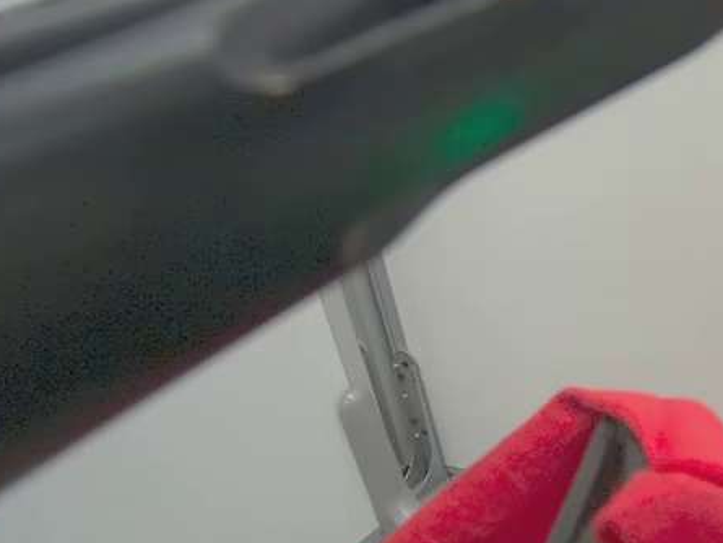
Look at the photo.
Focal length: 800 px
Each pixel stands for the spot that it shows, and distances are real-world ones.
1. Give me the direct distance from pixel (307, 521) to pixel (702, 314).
45.0 cm.
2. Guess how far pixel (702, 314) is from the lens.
67.2 cm.
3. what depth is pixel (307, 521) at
84.5 cm.
